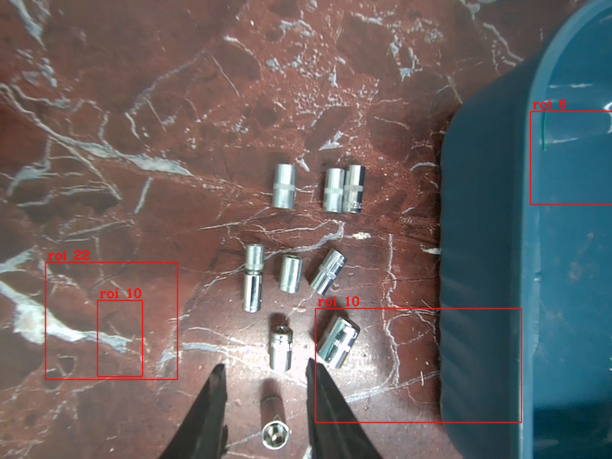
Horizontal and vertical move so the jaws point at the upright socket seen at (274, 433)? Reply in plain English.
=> To center the upright socket seen at (274, 433) on the tool axis, the gripper moves 0.4 cm to the right and 7.6 cm down.
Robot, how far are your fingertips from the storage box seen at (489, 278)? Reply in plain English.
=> The storage box seen at (489, 278) lies roughly 10.6 cm from the fingertips.
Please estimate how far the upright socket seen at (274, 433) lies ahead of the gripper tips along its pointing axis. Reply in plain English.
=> The approach depth from the fingertips to the upright socket seen at (274, 433) is about 1.9 cm.
